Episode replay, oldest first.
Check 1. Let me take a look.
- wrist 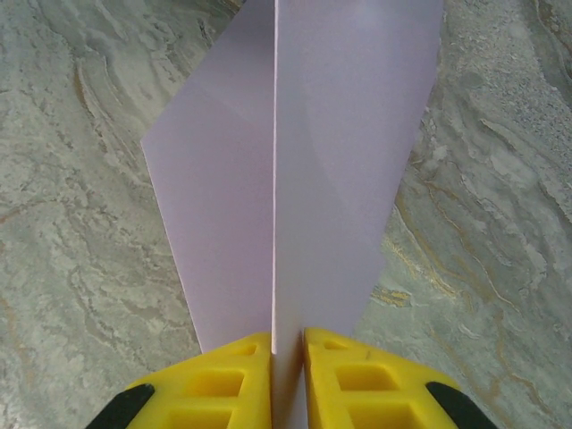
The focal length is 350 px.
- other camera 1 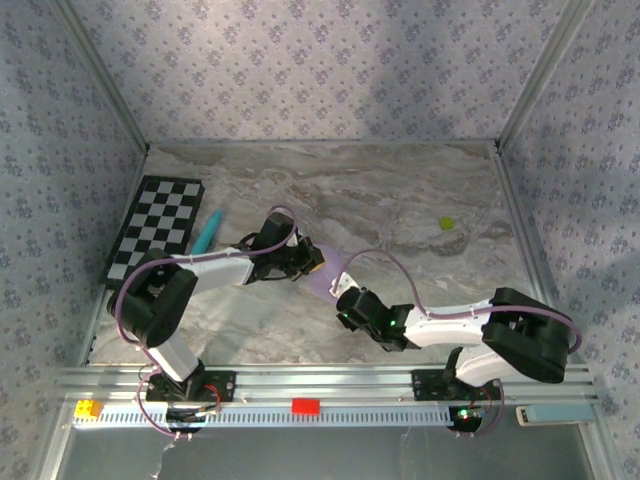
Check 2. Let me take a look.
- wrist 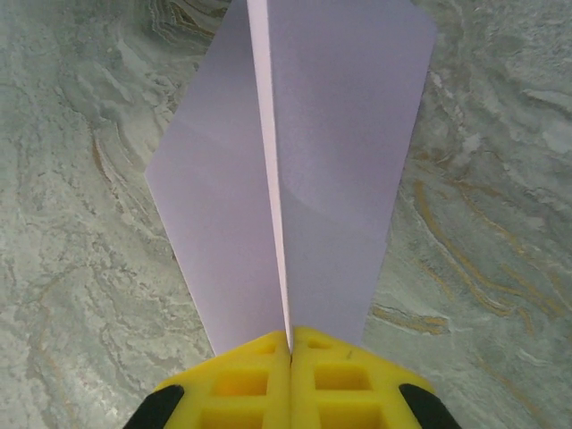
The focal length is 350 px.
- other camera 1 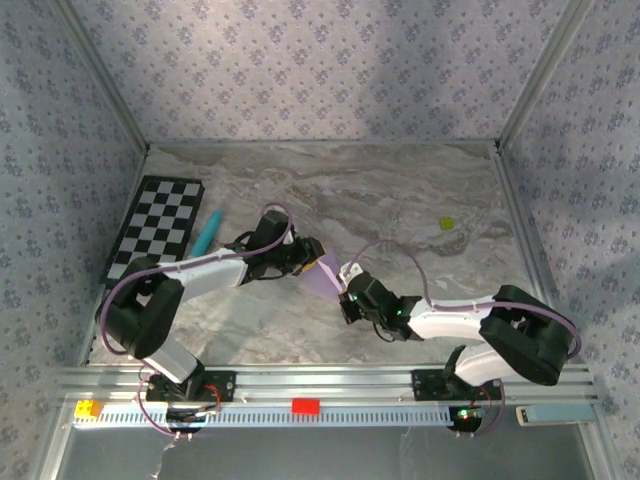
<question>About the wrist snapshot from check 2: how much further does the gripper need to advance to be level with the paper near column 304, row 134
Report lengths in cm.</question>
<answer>6.8</answer>
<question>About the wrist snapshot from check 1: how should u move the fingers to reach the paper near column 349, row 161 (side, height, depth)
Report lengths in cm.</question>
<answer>right 2.5, up 3.1, forward 7.0</answer>
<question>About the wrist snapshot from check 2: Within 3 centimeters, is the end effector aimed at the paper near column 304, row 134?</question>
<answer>no</answer>
